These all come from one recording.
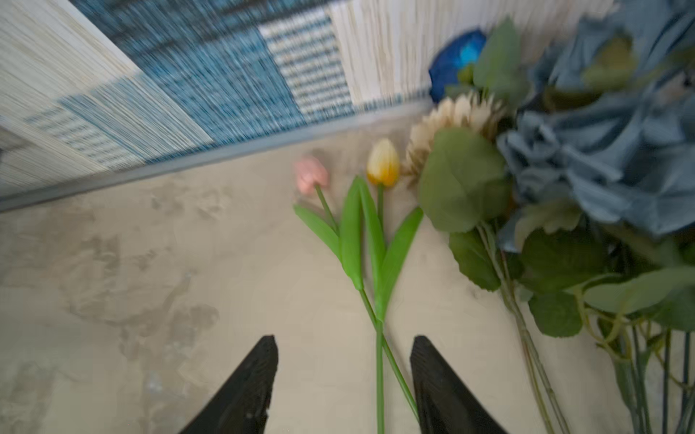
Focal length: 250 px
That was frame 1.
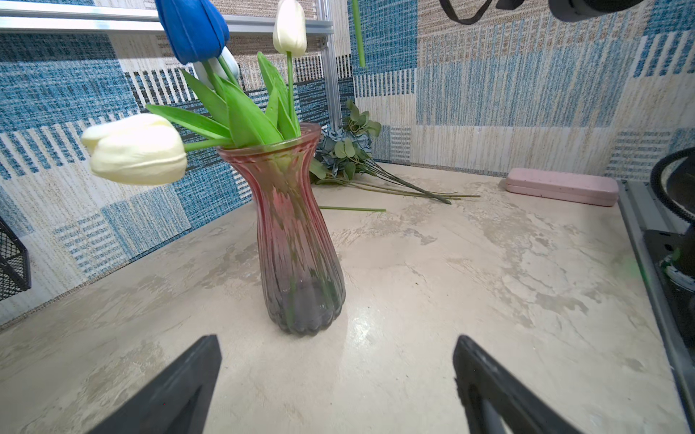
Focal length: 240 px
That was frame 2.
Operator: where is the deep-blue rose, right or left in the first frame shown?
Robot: right
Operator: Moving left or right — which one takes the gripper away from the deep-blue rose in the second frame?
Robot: right
